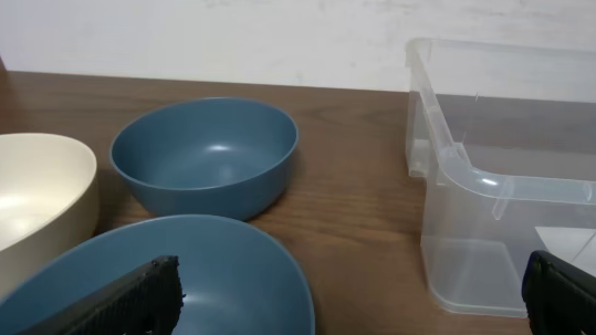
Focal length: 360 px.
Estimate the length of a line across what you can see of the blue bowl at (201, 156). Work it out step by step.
Physical size ≈ 15.6 cm
Edge pixels: (110, 152), (292, 161)
Size in the image = √((292 − 110)² + (161 − 152)²) = 182 px
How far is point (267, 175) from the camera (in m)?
0.30
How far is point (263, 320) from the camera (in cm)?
24.3
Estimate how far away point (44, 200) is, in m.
0.34
